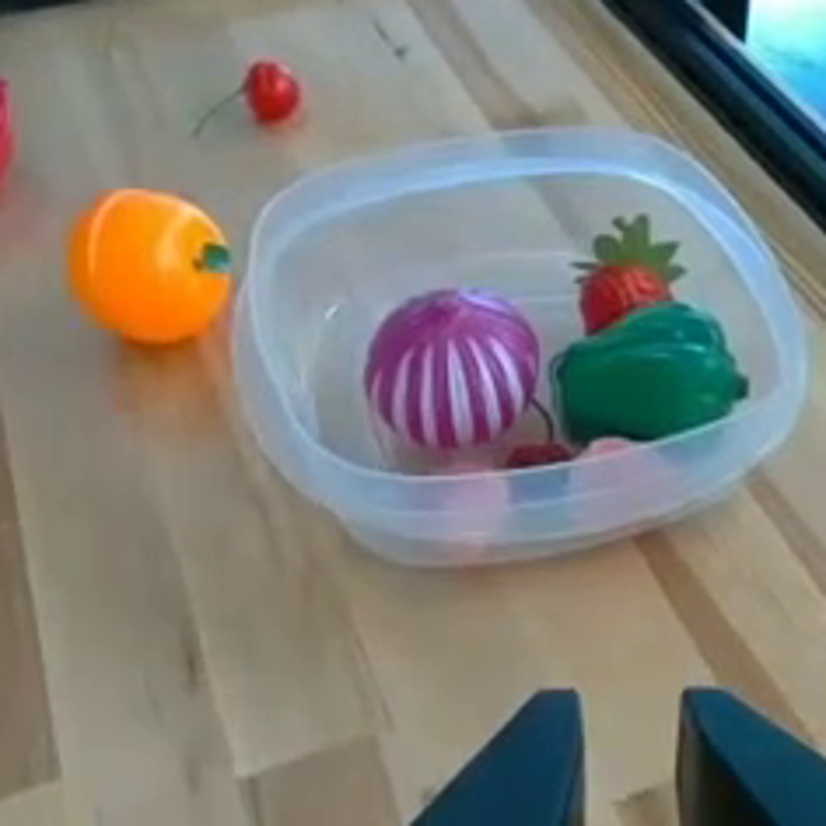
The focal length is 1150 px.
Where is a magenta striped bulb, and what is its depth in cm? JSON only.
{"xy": [449, 365], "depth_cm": 34.9}
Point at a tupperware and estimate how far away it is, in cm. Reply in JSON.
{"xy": [523, 351], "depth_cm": 36.0}
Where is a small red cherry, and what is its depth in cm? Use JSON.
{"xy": [271, 92], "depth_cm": 49.9}
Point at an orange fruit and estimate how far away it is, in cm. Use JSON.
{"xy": [152, 267], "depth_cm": 38.7}
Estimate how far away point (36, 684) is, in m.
0.33
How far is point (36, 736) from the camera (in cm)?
31.4
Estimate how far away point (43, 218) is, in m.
0.46
